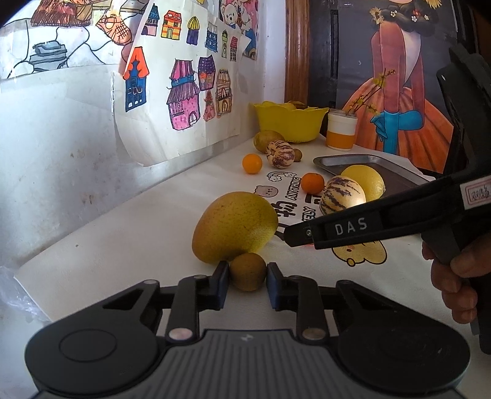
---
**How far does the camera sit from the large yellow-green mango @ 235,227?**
about 6.1 in

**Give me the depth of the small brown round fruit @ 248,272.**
about 5.3 in

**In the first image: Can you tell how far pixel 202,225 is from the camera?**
about 6.3 in

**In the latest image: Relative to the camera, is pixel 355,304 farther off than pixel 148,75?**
no

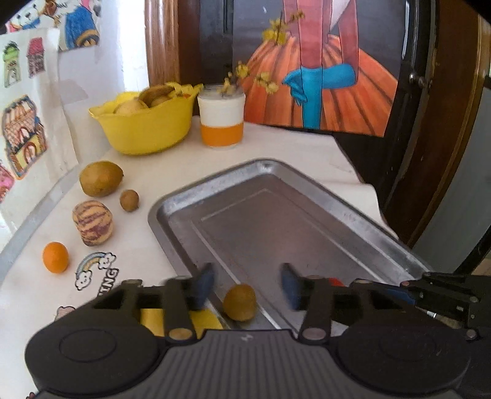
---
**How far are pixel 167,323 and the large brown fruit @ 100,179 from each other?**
about 10.5 in

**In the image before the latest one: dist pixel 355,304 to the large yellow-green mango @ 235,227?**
about 3.9 in

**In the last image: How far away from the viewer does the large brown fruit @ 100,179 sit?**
about 10.0 in

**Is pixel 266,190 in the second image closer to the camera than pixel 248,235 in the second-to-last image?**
no

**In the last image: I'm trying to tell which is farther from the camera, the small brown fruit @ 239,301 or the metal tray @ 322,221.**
the metal tray

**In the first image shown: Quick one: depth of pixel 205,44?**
about 11.5 in

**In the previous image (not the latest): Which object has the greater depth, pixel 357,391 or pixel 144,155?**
pixel 144,155

